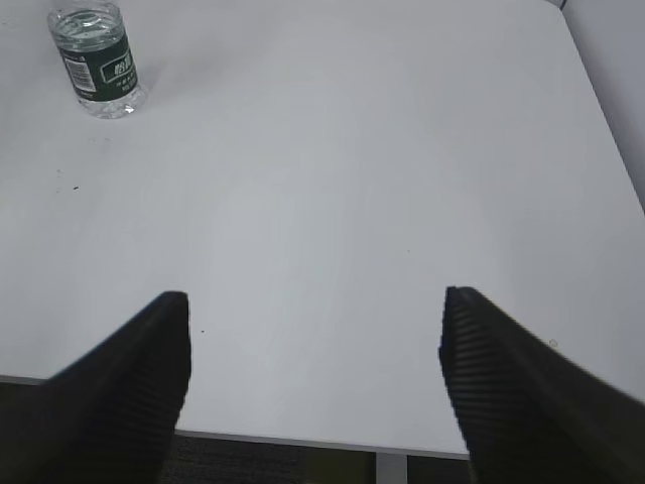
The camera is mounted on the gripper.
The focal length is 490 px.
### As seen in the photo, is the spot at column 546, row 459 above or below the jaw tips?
Below.

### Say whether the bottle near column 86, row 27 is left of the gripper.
Yes.

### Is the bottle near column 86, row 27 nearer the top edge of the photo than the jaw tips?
Yes.

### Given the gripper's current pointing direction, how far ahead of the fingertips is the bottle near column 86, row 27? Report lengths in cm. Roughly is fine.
35cm.

